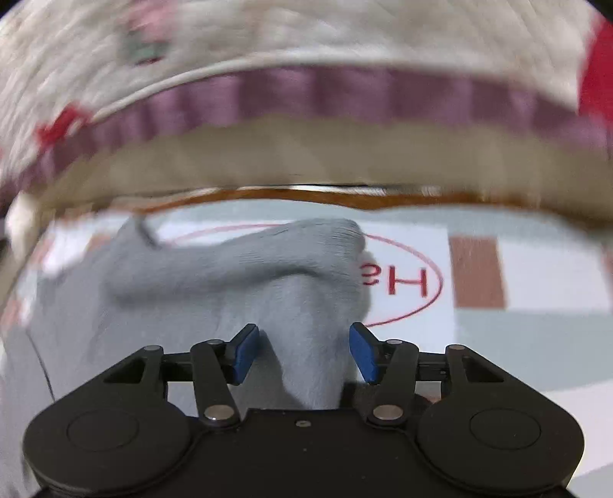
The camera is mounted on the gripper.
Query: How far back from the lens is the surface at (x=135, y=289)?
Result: I'd say 19.4 centimetres.
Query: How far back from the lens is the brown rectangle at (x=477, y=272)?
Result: I'd say 18.7 centimetres.
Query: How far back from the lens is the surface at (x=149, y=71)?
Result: I'd say 18.5 centimetres.
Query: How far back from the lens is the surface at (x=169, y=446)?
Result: I'd say 4.4 centimetres.
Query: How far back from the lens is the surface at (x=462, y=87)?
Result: I'd say 15.2 centimetres.
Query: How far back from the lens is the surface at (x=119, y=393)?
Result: I'd say 5.5 centimetres.
